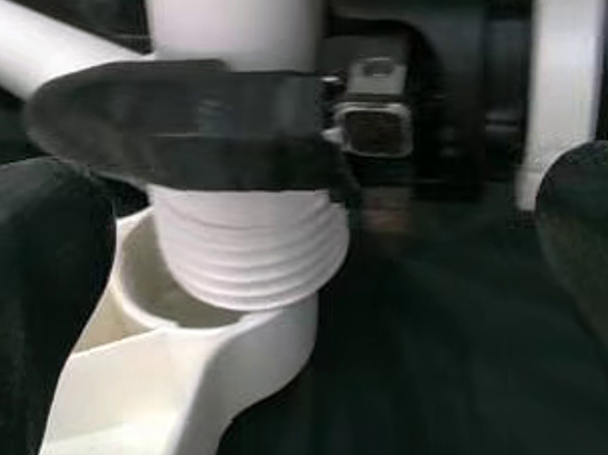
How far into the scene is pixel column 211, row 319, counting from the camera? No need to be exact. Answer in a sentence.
The scene depth at pixel column 211, row 319 is 213 millimeters.

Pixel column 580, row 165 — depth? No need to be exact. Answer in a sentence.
The distance between the camera and pixel column 580, row 165 comes out to 95 millimeters.

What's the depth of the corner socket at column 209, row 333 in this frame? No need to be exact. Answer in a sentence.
The scene depth at the corner socket at column 209, row 333 is 202 millimeters.

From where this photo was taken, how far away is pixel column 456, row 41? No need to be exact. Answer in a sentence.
The scene depth at pixel column 456, row 41 is 135 millimeters.

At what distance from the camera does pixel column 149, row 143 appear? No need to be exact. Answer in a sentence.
From where the picture was taken, pixel column 149, row 143 is about 136 millimeters away.

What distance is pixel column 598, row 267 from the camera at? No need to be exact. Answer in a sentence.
The scene depth at pixel column 598, row 267 is 89 millimeters.

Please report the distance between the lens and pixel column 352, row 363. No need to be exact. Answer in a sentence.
Relative to the camera, pixel column 352, row 363 sits at a depth of 238 millimeters.

